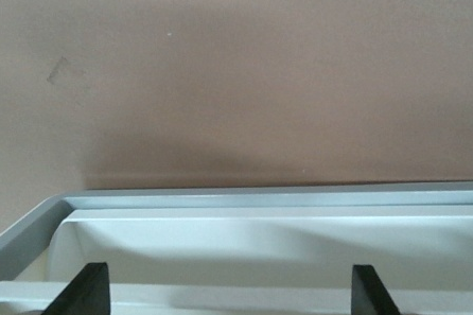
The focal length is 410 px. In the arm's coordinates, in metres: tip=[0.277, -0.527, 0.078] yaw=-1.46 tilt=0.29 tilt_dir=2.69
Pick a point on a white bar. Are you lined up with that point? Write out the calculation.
White bar: at (264, 298)
Going straight down, the gripper lands at: (259, 199)
Error right in the image ≈ 0.014 m
Error up in the image ≈ -0.005 m
Image right, in the arm's axes = (cos(yaw), sin(yaw)) = (cos(-1.46), sin(-1.46)) = (0.111, -0.994)
Image up, in the arm's axes = (-sin(yaw), cos(yaw)) = (0.994, 0.111)
Move = error right * image right + error up * image up = 0.014 * (0.111, -0.994) + (-0.005) * (0.994, 0.111) = (-0.003, -0.014) m
Goal = tip + move = (0.277, -0.527) + (-0.003, -0.014) = (0.274, -0.541) m
Distance to move = sqrt((-0.003)^2 + (-0.014)^2) = 0.014 m
Lined up (within 0.02 m)? 0.014 < 0.02, so yes
